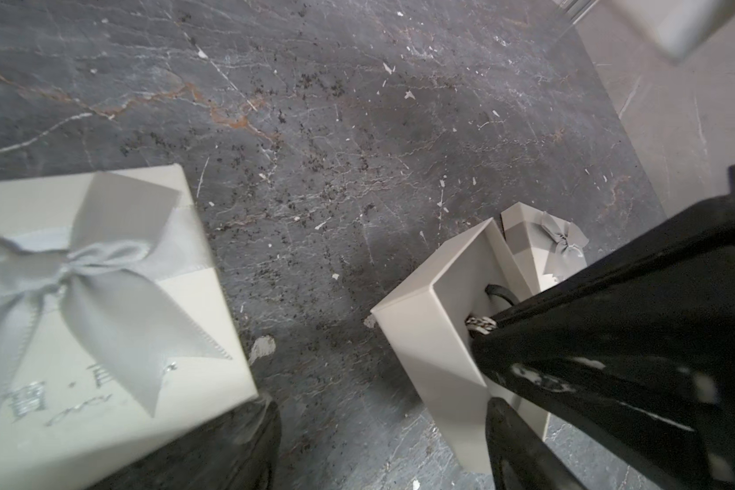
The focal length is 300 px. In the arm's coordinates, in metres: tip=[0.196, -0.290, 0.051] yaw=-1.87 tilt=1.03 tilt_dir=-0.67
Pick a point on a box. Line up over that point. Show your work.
Box: pixel (71, 428)
Going straight down, the gripper lands at: (336, 418)
Gap right in the picture ≈ -0.077 m
Gap up in the picture ≈ 0.000 m
Picture right, in the arm's axes = (cos(yaw), sin(yaw)) = (cos(-1.87), sin(-1.87)) = (-0.295, -0.956)
Picture up, in the arm's axes = (-sin(yaw), cos(yaw)) = (0.956, -0.295)
Move = gap right * picture right + gap up * picture up = -0.077 * (-0.295, -0.956) + 0.000 * (0.956, -0.295) = (0.023, 0.074) m
Goal = tip + move = (0.196, -0.290) + (0.023, 0.074) = (0.219, -0.216) m
Distance to move = sqrt(0.023^2 + 0.074^2) = 0.077 m
Already lined up (within 0.02 m)? 0.077 >= 0.02, so no
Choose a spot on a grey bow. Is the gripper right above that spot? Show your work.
Grey bow: pixel (124, 319)
Going straight down, the gripper lands at: (336, 418)
Gap right in the picture ≈ -0.074 m
Gap up in the picture ≈ 0.023 m
Picture right, in the arm's axes = (cos(yaw), sin(yaw)) = (cos(-1.87), sin(-1.87)) = (-0.295, -0.956)
Picture up, in the arm's axes = (-sin(yaw), cos(yaw)) = (0.956, -0.295)
Move = gap right * picture right + gap up * picture up = -0.074 * (-0.295, -0.956) + 0.023 * (0.956, -0.295) = (0.044, 0.064) m
Goal = tip + move = (0.196, -0.290) + (0.044, 0.064) = (0.240, -0.226) m
Distance to move = sqrt(0.044^2 + 0.064^2) = 0.078 m
Lined up (within 0.02 m)? 0.078 >= 0.02, so no
